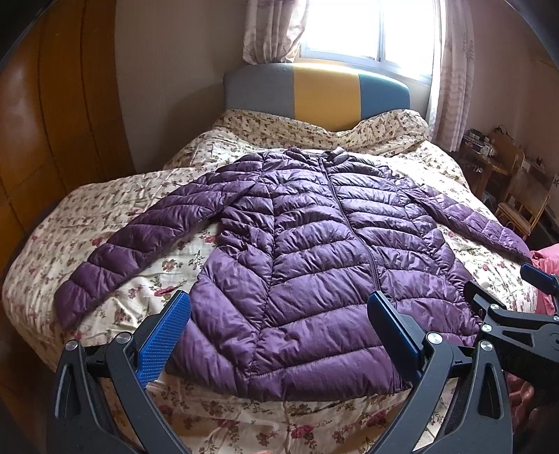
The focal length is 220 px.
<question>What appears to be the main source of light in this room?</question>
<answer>Daylight from the window</answer>
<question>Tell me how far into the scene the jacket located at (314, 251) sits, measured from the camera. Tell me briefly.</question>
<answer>The camera sees the jacket located at (314, 251) at a depth of 30 centimeters.</answer>
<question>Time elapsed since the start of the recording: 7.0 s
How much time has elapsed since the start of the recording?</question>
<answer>The elapsed time is 7.0 s.</answer>
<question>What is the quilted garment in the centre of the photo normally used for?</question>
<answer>Keeping the wearer warm</answer>
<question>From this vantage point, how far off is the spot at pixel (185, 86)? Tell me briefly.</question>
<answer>The spot at pixel (185, 86) appears at a camera distance of 115 centimeters.</answer>
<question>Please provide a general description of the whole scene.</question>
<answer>A purple quilted jacket is spread out with its sleeves extended on a bed with a floral cover. Black robotic arms or grippers reach in from the lower part of the view, one with a blue pad visible. Behind the bed are a grey, yellow and blue headboard and a bright window with patterned curtains.</answer>
